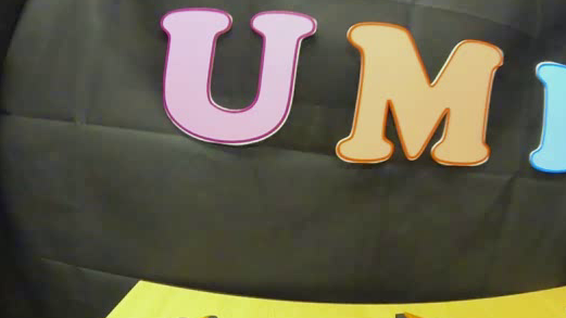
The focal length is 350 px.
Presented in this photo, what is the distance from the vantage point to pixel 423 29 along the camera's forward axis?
582mm

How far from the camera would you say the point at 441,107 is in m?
0.596

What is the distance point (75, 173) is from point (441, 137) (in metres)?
0.749

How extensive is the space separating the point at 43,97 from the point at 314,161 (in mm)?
620

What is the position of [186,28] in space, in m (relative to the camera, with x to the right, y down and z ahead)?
(-0.199, -0.295, 0.629)

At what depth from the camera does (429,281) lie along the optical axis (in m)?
0.643

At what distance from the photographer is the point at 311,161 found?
2.092 feet

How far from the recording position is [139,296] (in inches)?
21.85

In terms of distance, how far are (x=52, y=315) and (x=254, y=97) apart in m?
0.781

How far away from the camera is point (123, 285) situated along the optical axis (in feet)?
2.099

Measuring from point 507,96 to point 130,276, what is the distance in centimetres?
89.1

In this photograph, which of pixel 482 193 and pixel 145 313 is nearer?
pixel 145 313

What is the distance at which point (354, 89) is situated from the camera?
613 mm

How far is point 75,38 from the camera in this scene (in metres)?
0.631

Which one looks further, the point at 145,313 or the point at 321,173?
the point at 321,173

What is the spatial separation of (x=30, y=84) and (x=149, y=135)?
354 mm

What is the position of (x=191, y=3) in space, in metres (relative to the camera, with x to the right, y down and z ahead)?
(-0.192, -0.358, 0.622)

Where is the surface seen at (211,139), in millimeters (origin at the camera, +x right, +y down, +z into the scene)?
(-137, -42, 645)

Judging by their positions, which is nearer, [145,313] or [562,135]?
[145,313]

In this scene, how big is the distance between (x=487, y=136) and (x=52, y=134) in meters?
0.913

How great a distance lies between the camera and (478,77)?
1.886 feet
